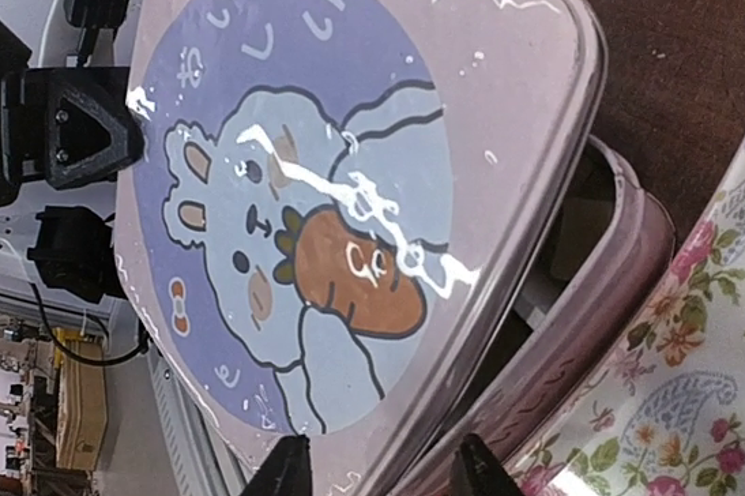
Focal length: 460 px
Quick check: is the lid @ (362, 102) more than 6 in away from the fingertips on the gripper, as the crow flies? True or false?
False.
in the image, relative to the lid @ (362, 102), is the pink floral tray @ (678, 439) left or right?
right
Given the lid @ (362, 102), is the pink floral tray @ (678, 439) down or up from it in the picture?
down
